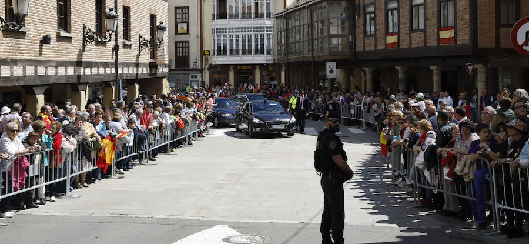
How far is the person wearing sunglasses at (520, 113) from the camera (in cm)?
955.5
